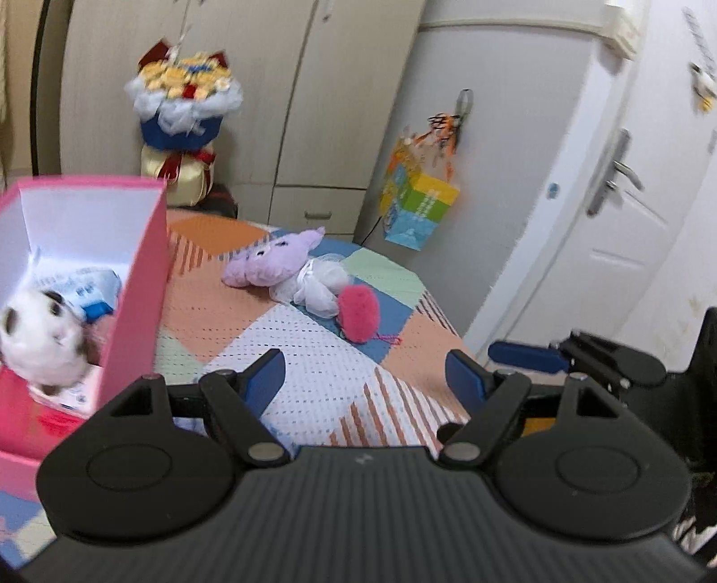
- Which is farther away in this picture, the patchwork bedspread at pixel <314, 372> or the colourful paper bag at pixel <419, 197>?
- The colourful paper bag.
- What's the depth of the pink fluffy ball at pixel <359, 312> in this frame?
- 341 mm.
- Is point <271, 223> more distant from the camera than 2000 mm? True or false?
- False.
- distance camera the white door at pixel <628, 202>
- 671 mm.
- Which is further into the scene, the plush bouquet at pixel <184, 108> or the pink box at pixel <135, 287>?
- The plush bouquet.
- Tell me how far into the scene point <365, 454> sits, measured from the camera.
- 58 mm.
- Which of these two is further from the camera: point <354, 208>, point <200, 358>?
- Point <354, 208>.
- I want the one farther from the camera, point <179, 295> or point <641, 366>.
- Point <179, 295>.
